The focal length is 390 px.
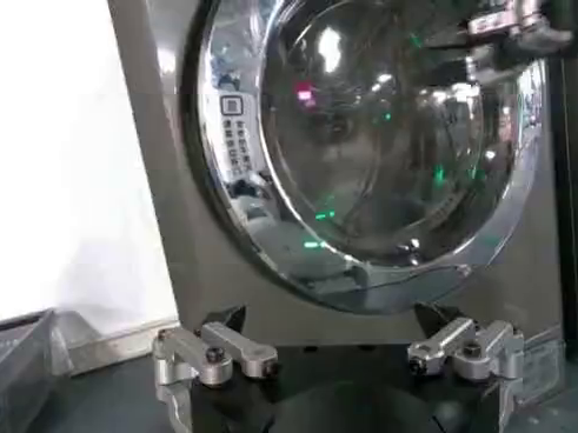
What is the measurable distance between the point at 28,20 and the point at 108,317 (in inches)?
33.94

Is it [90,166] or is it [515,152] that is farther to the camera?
[90,166]

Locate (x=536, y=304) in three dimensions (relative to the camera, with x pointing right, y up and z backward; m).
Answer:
(0.453, -0.161, -0.676)

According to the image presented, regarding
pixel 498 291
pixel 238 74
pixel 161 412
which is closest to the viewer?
pixel 238 74

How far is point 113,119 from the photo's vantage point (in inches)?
46.71

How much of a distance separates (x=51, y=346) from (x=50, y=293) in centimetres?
15.2

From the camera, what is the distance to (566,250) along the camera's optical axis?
74.4cm

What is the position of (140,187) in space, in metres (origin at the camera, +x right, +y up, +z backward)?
(-0.451, 0.088, -1.223)

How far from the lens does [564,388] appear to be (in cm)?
71.0

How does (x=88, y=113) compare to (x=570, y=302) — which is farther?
(x=88, y=113)

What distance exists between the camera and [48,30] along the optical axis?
1121 mm

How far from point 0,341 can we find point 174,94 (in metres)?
1.030

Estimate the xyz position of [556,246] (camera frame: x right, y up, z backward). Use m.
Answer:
(0.500, -0.056, -0.689)

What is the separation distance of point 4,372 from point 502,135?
3.434ft

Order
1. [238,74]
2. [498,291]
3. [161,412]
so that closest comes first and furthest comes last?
[238,74] → [498,291] → [161,412]

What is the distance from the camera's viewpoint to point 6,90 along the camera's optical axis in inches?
43.51

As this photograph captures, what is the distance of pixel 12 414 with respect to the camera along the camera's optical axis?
2.832ft

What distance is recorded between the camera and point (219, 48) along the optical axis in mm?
455

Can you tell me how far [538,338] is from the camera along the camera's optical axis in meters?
0.675

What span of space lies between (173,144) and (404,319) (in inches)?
16.34

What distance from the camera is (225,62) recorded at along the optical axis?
0.457m

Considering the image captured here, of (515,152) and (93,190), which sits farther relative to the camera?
(93,190)
